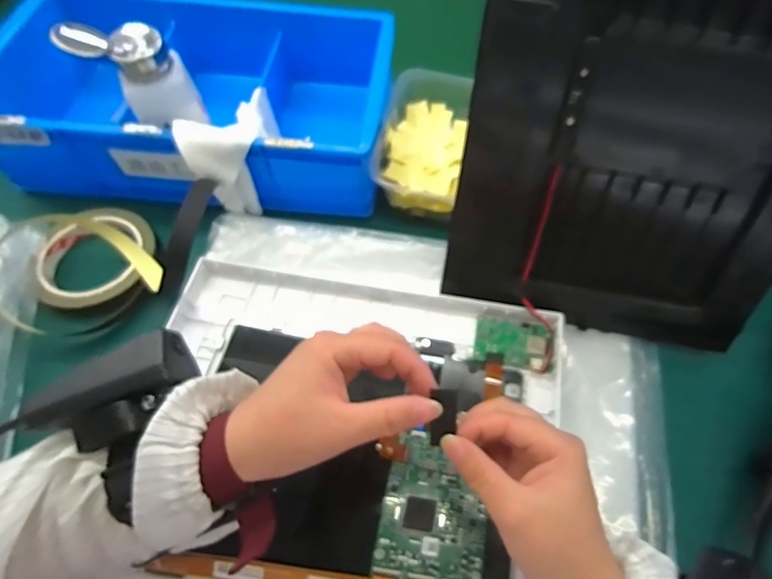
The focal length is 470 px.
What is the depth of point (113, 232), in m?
0.398
